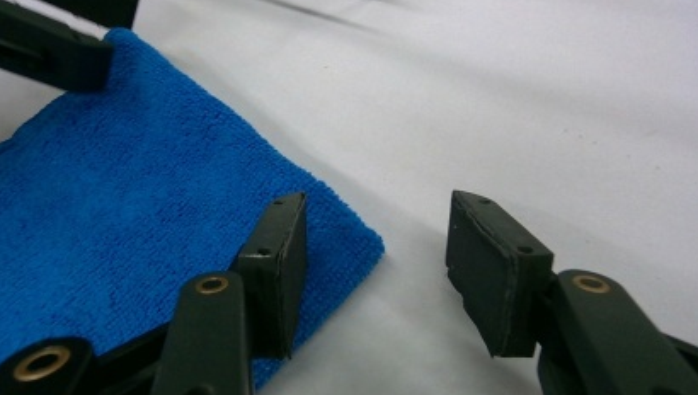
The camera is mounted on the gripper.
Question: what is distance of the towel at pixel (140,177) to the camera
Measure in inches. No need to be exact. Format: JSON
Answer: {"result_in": 5}

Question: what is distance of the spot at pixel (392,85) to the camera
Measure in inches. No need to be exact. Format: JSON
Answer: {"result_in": 6}

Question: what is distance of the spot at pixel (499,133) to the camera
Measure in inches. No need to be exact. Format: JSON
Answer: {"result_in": 5}

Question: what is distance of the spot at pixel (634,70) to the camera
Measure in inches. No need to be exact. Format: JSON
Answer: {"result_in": 5}

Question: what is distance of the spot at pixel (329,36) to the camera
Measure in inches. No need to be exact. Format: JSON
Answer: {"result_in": 7}

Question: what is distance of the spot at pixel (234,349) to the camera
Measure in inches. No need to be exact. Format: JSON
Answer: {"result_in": 2}

